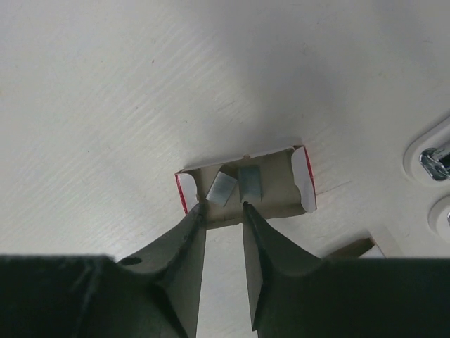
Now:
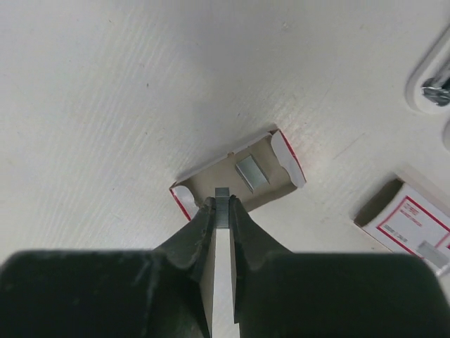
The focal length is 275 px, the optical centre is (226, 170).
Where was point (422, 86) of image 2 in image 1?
[422, 154]
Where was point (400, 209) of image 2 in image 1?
hidden
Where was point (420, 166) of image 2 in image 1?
[397, 234]
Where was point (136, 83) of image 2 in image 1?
[143, 56]
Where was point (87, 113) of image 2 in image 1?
[87, 68]
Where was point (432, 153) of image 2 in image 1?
[413, 225]
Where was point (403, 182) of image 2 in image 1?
[374, 244]
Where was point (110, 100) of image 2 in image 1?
[112, 63]
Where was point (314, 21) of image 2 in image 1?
[335, 53]
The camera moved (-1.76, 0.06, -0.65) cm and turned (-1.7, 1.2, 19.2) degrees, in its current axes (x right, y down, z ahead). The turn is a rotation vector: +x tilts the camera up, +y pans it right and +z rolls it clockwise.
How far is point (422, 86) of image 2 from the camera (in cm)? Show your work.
Match in image 1: (422, 154)
Lens distortion: small
Corrected for the turn = (422, 154) rotated by (1.7, -1.2, -19.2) degrees = (397, 84)
Parallax in x = 397 - 422 = -25 px
Pixels from centre = 397 - 226 = 171 px
Depth = (focal length · move right - pixels from centre · move ahead) / parallax = (275 · (-1.76) - 171 · (-0.65)) / (-25) = (-484 - (-111.15)) / (-25) = -372.85 / (-25) = 14.9 cm
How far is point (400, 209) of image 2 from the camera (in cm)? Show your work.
Match in image 1: hidden, so can't triangulate
Depth ≈ 16.4 cm
